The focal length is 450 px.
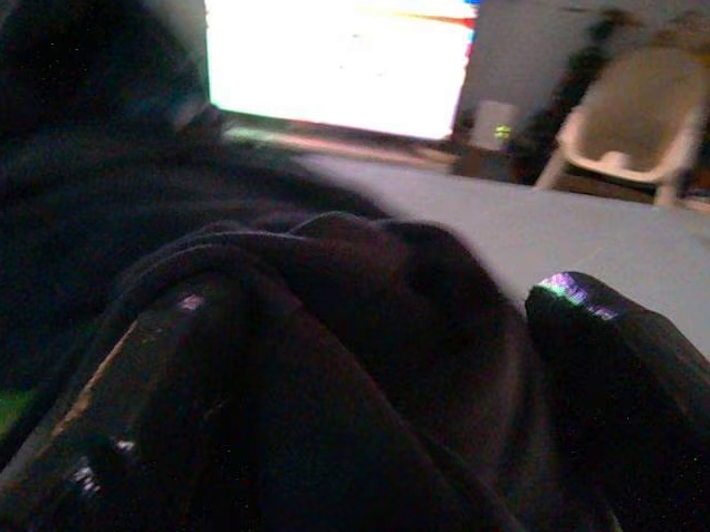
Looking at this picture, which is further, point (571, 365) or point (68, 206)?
point (68, 206)

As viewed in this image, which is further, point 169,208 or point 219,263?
point 169,208

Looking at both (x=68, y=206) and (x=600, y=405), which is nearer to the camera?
(x=600, y=405)

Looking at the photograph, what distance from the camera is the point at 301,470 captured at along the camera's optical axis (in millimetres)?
69

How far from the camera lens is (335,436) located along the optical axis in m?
0.069

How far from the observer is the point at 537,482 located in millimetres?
85

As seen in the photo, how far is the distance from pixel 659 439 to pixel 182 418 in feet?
0.224

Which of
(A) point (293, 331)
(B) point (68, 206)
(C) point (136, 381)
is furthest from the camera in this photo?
(B) point (68, 206)

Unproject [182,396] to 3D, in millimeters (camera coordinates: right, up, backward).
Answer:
(-25, -19, -66)

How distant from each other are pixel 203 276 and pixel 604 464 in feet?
0.254

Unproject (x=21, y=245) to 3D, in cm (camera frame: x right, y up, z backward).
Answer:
(-9.0, 0.5, -12.2)

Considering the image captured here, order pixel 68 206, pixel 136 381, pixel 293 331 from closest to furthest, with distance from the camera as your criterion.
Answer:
pixel 136 381 < pixel 293 331 < pixel 68 206

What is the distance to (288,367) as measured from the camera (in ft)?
0.252

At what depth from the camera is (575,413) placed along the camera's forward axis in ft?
0.276

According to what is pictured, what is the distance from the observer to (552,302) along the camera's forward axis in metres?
0.094

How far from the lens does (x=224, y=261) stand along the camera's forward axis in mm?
86

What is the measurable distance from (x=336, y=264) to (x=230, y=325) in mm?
27

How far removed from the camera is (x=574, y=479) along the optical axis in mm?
84

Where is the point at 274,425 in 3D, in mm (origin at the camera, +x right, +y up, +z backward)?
(-13, -25, -72)

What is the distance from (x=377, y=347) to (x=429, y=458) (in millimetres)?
31

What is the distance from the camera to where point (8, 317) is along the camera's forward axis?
0.384 feet
